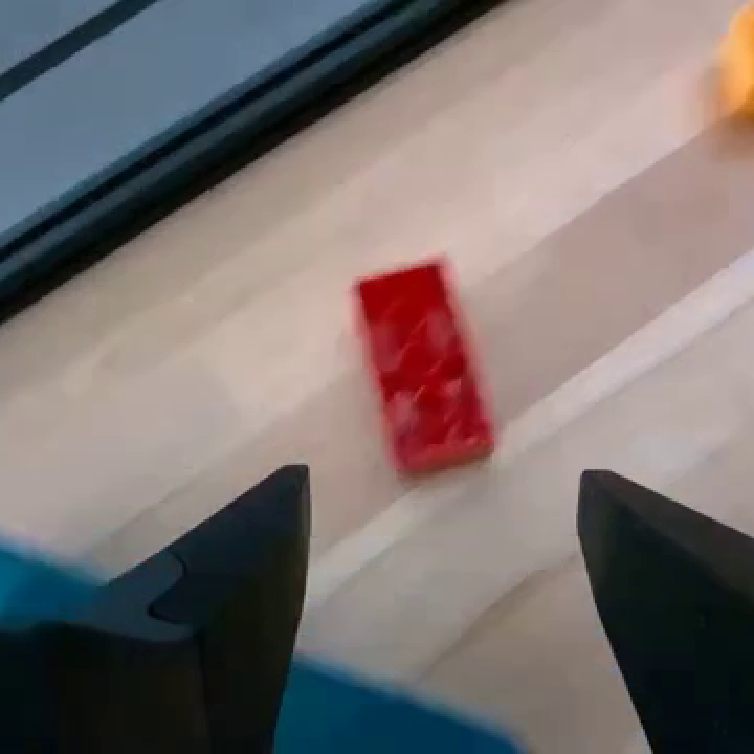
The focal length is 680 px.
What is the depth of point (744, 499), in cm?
20.8
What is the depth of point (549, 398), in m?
0.23
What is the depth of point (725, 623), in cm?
6.8
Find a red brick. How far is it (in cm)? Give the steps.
Location: (424, 365)
Edges: (374, 382), (469, 357)
Span in pixels = √((469 − 374)² + (382 − 357)²) = 98 px
Real span ≈ 3.1 cm
Depth = focal length × real span ÷ span in pixels = 680 × 3.1 ÷ 98 = 21.5 cm
